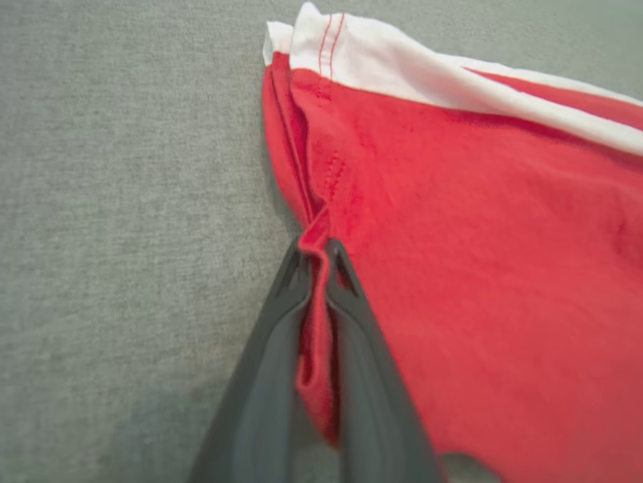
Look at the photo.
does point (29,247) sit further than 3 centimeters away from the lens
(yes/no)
yes
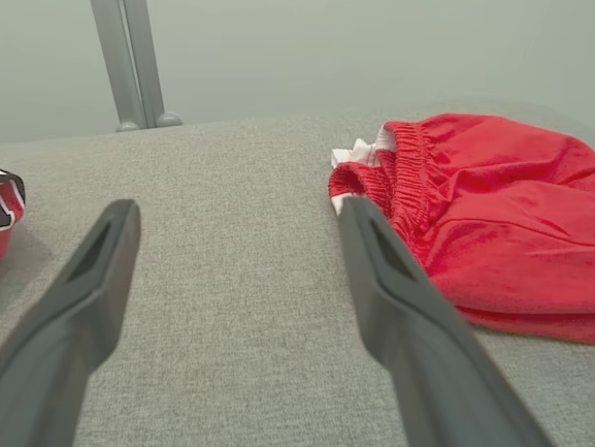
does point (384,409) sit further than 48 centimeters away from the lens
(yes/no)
no
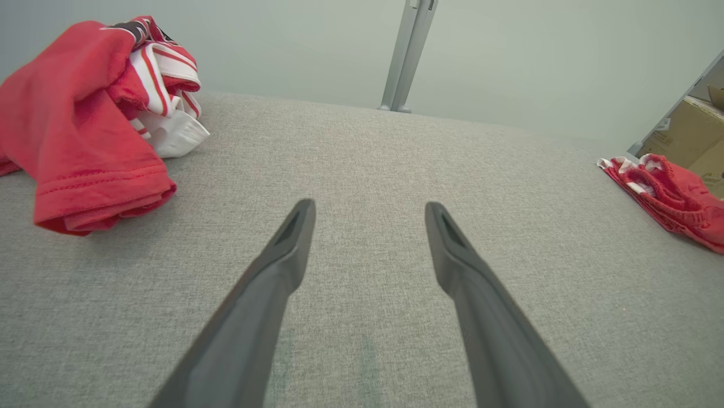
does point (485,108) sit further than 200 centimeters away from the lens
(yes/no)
no
